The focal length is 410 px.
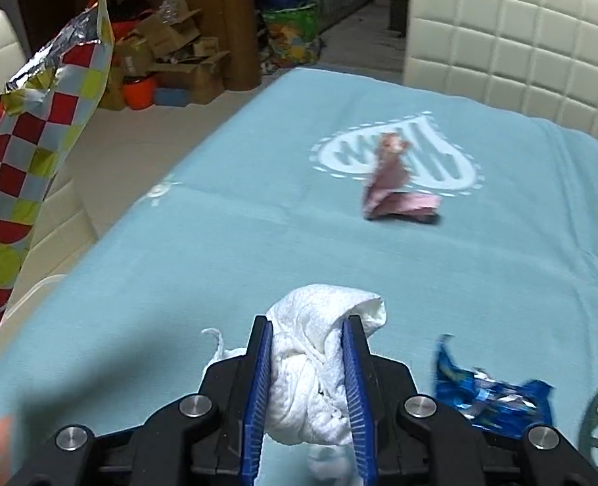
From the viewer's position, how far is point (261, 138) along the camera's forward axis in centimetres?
42.1

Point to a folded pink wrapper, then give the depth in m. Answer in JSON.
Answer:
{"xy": [396, 198], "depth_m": 0.321}

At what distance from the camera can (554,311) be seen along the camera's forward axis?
0.25 metres

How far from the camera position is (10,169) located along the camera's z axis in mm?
132

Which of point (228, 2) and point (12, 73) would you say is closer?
point (12, 73)

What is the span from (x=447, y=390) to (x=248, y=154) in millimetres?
291

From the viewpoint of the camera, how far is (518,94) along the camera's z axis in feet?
1.74

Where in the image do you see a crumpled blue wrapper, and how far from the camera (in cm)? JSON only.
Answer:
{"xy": [491, 398], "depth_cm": 19.2}

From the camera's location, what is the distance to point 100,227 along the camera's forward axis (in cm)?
147.6

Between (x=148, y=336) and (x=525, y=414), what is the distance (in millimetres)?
238

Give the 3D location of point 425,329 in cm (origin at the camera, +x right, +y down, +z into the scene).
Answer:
(8.2, 5.6, 25.1)

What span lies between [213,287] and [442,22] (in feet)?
1.67

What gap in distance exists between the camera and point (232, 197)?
0.35 metres

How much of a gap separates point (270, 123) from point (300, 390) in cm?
37.7

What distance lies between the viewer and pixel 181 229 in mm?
328

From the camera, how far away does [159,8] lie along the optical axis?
186.3cm

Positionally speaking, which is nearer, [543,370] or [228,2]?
[543,370]

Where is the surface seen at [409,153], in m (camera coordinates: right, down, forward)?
(0.111, -0.090, 0.392)

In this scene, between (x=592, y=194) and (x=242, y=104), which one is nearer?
(x=592, y=194)
